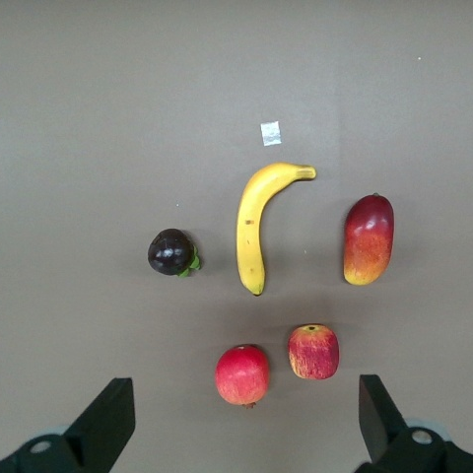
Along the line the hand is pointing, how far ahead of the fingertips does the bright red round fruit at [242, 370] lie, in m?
0.333 meters

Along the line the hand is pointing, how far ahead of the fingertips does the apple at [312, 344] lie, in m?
0.333 meters

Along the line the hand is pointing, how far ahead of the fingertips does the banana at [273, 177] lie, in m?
0.341 meters

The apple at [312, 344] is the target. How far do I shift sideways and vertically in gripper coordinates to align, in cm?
right: 6.2 centimeters / down: 10.4 centimeters

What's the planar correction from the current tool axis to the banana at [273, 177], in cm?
right: 1.0 centimeters / up: 11.4 centimeters

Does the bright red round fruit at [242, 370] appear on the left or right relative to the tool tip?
left

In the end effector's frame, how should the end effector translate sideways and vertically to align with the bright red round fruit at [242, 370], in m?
left: 0.031 meters / down: 0.140 meters

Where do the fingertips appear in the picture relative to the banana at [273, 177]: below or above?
below

